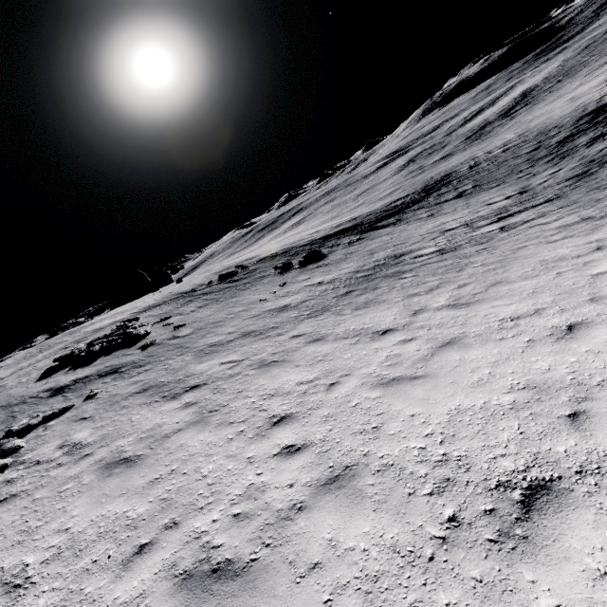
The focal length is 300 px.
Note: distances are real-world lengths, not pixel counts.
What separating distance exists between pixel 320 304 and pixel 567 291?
8.74 metres

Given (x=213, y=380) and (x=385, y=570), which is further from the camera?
(x=213, y=380)

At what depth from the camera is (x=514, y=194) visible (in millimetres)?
20797

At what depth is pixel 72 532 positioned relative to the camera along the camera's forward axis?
4.81 meters

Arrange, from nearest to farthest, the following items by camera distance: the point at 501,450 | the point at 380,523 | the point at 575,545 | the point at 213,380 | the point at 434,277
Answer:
the point at 575,545 → the point at 380,523 → the point at 501,450 → the point at 213,380 → the point at 434,277

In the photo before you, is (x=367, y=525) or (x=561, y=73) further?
(x=561, y=73)

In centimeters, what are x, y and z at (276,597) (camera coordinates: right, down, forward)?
(-27, 291, 299)

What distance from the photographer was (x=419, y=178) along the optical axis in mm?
41062

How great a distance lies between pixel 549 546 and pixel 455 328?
5.36m

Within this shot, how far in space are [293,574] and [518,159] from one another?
34.3m

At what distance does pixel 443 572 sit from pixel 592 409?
2903 mm

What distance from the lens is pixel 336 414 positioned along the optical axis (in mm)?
5688

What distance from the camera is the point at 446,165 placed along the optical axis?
40062 millimetres

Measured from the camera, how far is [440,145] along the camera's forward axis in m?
58.7

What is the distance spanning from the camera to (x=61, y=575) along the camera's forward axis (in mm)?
4102

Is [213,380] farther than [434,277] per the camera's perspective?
No

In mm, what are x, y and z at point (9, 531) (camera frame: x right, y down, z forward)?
(-5136, 3978, 5293)

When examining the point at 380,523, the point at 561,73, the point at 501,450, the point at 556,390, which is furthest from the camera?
the point at 561,73

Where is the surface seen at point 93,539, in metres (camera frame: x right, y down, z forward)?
(-3.15, 3.53, 4.55)

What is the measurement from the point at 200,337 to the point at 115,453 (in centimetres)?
808

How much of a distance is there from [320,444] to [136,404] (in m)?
6.78

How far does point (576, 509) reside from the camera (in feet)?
9.41

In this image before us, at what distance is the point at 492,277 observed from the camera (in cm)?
1030
